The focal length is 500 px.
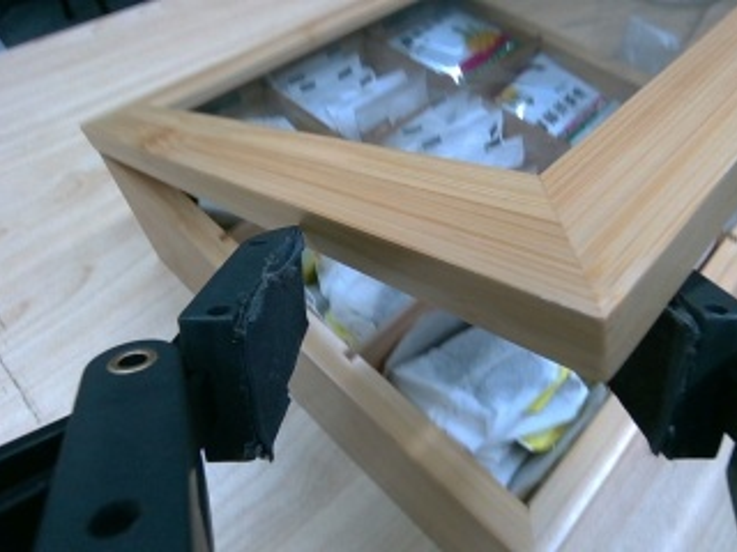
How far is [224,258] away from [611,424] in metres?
0.140

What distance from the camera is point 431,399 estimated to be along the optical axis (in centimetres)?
16.7

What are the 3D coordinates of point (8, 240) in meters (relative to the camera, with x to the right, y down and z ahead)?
(-0.197, -0.020, 0.290)

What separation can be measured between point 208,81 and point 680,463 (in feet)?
0.888

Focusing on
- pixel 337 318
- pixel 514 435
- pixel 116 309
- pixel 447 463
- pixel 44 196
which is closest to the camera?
pixel 447 463

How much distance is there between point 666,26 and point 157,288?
0.313 meters

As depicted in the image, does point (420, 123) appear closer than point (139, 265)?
Yes

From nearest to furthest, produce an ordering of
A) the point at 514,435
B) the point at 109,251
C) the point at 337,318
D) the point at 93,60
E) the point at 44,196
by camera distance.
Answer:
1. the point at 514,435
2. the point at 337,318
3. the point at 109,251
4. the point at 44,196
5. the point at 93,60

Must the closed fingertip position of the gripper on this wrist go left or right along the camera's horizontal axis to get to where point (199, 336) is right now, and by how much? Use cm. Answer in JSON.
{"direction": "left", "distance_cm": 4.4}

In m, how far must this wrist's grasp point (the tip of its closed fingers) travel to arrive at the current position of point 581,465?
0.072

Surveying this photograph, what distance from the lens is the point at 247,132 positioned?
0.171m

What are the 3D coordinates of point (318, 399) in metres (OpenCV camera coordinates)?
(-0.018, 0.046, 0.189)

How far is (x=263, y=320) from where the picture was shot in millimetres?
84

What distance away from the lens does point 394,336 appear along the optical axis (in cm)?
17.2

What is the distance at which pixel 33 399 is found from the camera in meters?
0.234

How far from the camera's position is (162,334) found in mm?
252

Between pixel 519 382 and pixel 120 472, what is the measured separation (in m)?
0.136

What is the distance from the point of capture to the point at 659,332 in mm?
77

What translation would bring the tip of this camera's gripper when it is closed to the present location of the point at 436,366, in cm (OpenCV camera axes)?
(0.5, 3.0, 6.4)

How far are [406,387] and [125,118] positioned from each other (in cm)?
15.9

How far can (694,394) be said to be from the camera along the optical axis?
7.2 centimetres

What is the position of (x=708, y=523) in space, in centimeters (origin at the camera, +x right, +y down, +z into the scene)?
(13.8, 10.1, 19.1)

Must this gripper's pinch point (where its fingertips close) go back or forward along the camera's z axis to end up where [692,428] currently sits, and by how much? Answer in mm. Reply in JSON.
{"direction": "back", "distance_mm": 36}

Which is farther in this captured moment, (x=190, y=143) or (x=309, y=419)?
(x=309, y=419)

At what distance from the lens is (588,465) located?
0.451 feet

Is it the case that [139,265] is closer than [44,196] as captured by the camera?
Yes

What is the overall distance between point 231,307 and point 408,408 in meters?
0.083
